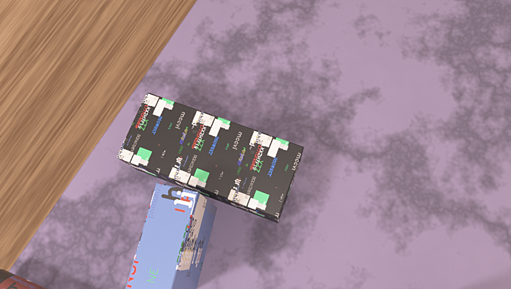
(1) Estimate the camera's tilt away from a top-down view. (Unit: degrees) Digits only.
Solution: 15
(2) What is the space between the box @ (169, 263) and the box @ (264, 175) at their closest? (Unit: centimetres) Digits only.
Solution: 0.7
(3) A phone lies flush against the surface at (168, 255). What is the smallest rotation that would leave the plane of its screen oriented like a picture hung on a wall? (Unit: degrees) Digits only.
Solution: 90
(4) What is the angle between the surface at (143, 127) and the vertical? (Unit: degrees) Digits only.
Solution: 90
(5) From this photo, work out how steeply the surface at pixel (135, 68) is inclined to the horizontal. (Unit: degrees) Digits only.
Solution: 90
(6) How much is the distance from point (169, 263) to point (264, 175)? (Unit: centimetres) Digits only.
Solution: 10.5
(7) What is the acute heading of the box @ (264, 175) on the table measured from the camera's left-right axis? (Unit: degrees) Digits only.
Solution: 21
